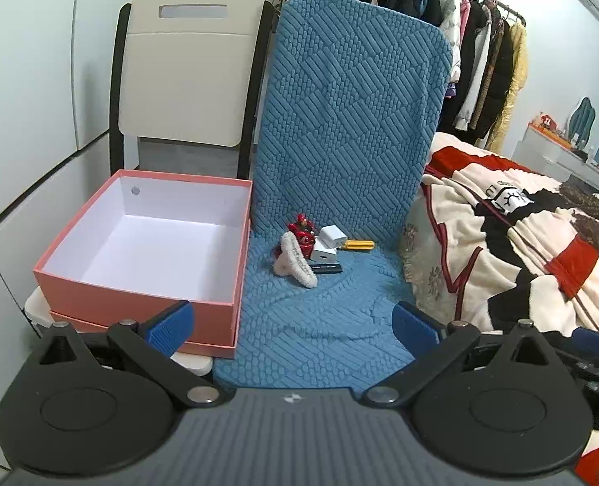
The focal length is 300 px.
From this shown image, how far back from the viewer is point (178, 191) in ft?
2.063

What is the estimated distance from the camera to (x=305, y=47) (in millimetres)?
497

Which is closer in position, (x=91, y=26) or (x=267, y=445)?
(x=267, y=445)

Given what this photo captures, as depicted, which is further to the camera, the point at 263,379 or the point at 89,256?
the point at 89,256

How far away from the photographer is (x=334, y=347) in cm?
47.9

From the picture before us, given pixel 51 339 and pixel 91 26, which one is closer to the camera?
pixel 51 339

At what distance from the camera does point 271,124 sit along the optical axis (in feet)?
1.873

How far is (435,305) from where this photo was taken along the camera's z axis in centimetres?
53.1

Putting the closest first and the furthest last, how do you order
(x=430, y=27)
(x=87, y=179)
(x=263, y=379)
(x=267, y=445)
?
(x=267, y=445), (x=263, y=379), (x=430, y=27), (x=87, y=179)

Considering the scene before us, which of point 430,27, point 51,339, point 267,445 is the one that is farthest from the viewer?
point 430,27

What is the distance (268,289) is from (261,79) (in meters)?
0.407

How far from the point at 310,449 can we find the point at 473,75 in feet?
5.869

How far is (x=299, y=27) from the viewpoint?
18.59 inches

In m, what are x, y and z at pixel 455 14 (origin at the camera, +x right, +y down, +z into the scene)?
(0.796, -1.137, 1.061)

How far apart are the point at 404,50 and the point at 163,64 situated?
1.635 feet

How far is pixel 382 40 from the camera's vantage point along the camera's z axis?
1.600ft

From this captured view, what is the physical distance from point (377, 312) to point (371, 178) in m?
0.285

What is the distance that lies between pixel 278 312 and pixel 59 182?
60.2 centimetres

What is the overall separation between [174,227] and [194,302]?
0.355 meters

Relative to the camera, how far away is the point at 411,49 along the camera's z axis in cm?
49.3

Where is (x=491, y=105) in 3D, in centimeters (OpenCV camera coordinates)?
(107.5, -75.5, 133.2)

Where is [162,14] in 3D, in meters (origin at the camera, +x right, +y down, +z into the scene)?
(-0.292, -0.489, 0.468)

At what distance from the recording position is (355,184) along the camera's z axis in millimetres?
647
